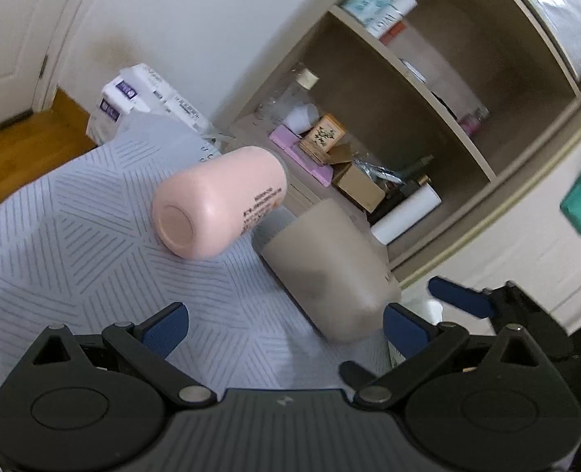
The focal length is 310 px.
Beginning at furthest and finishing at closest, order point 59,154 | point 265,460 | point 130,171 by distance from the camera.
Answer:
point 59,154 → point 130,171 → point 265,460

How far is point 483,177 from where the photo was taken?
0.551 meters

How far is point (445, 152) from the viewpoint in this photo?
743 millimetres

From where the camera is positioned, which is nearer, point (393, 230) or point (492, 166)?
point (492, 166)

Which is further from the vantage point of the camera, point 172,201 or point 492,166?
point 492,166

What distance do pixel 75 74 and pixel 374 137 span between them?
1179 millimetres

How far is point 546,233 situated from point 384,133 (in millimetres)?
495

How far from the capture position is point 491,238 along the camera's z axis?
52.1 centimetres

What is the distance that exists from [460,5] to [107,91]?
92.4 centimetres

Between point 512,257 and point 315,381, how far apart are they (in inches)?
21.91

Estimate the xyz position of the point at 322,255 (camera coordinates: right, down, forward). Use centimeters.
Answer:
(2.3, 1.4, 22.0)

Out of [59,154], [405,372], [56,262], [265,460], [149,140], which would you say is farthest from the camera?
[59,154]

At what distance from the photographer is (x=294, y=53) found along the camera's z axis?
1.713ft

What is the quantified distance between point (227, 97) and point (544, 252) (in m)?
0.971

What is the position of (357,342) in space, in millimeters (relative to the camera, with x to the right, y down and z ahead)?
(65, 102, 276)

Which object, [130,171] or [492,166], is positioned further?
[492,166]

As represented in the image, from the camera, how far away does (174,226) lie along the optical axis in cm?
17.9

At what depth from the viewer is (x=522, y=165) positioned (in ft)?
1.595

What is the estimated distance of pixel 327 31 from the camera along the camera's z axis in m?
0.622

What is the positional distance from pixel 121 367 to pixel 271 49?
0.922 metres

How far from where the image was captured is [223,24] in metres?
0.760

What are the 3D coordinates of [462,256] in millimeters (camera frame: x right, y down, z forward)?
(351, 42, 556)

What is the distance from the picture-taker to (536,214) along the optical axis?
469 millimetres
